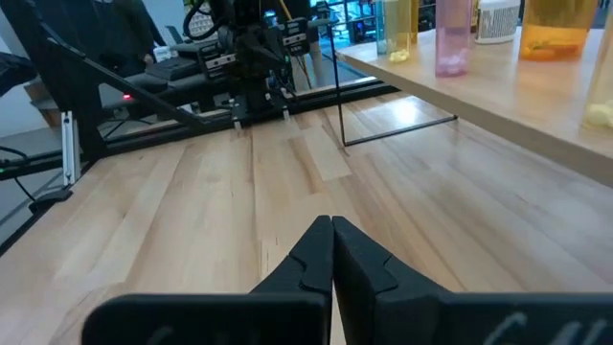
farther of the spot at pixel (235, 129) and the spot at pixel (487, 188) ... spot at pixel (235, 129)
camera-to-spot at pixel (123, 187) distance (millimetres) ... 516
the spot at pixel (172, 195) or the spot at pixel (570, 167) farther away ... spot at pixel (172, 195)
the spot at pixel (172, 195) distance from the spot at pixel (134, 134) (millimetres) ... 332
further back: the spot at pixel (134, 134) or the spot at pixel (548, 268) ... spot at pixel (134, 134)
